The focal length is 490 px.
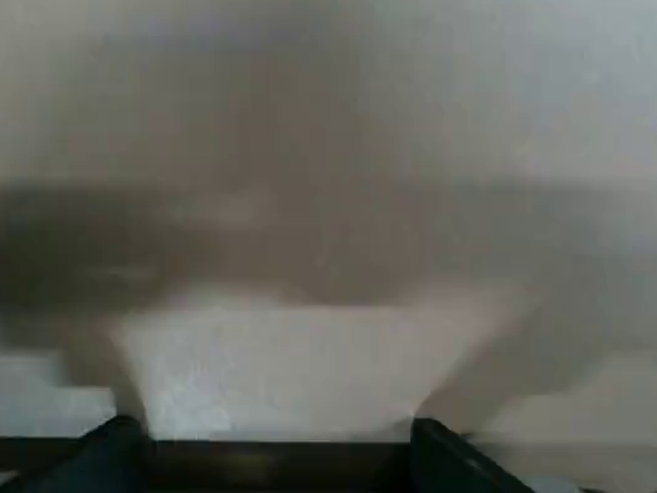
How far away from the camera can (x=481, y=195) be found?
10.9 centimetres

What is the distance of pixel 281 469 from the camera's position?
0.132 m

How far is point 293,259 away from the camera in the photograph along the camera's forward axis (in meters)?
0.114

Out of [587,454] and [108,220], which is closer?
[108,220]

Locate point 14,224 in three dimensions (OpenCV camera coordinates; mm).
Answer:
(-73, -5, 110)

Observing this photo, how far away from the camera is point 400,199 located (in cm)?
10.9

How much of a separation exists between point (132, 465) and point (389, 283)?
8.6cm

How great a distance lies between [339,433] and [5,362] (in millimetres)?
89

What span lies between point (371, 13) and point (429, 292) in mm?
63

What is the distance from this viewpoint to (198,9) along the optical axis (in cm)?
9.6

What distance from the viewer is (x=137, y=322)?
11.9 centimetres

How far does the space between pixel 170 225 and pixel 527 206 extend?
0.081 m

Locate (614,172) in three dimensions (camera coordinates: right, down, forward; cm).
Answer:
(6.2, -1.6, 10.7)

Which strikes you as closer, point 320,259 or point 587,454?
point 320,259

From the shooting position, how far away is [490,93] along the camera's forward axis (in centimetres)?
10.2

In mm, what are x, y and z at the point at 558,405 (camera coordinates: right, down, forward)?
(60, 41, 128)

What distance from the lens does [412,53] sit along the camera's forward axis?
0.325 feet

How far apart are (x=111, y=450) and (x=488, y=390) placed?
9.5cm

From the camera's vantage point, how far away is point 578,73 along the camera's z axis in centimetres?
10.0

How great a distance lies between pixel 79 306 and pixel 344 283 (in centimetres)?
6.5

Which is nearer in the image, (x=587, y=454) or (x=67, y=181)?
(x=67, y=181)
